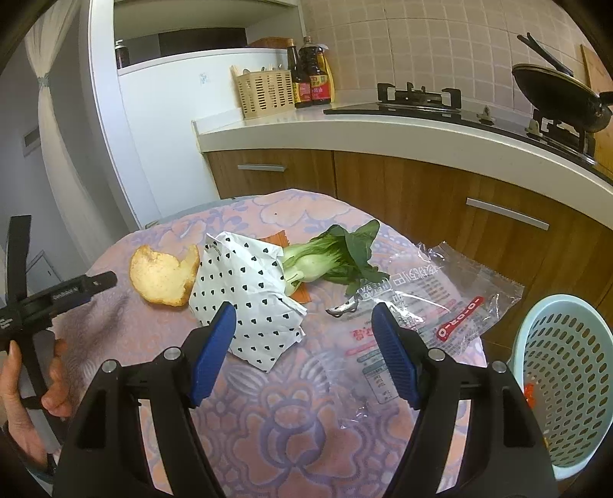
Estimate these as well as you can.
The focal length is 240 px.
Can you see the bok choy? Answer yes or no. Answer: Yes
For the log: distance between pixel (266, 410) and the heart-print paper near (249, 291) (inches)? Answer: About 3.3 inches, straight-line.
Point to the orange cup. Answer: The camera can't see the orange cup from here.
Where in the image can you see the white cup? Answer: This photo doesn't show any white cup.
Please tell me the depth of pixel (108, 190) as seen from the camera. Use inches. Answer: 24.1 inches.
